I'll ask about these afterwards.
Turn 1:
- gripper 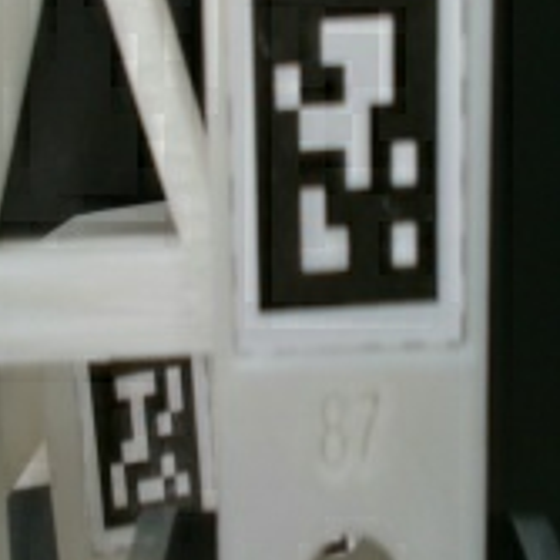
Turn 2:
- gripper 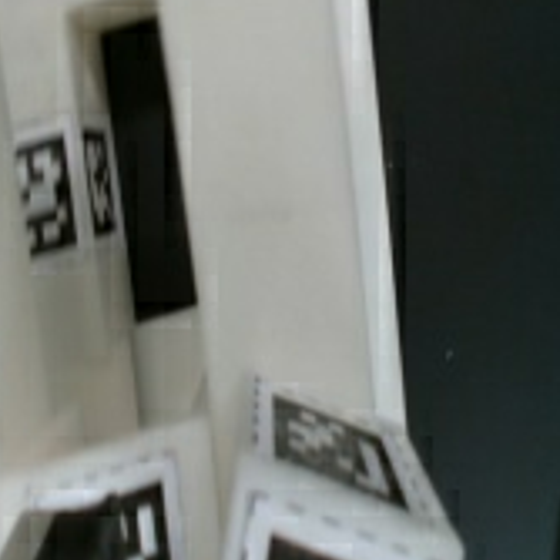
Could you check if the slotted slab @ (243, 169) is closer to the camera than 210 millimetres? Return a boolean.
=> True
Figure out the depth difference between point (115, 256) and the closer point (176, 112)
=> About 90 millimetres
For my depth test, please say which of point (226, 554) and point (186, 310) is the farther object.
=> Point (186, 310)
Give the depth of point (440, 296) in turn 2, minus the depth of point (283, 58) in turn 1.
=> 140 millimetres
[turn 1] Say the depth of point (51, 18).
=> About 197 millimetres
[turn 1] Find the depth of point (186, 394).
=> About 109 millimetres
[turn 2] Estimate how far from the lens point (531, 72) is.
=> About 193 millimetres
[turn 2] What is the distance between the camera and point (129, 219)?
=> About 196 millimetres
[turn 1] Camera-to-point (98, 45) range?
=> About 198 millimetres
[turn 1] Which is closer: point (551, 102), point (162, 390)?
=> Point (162, 390)
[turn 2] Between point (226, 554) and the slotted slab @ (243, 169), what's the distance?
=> About 41 millimetres
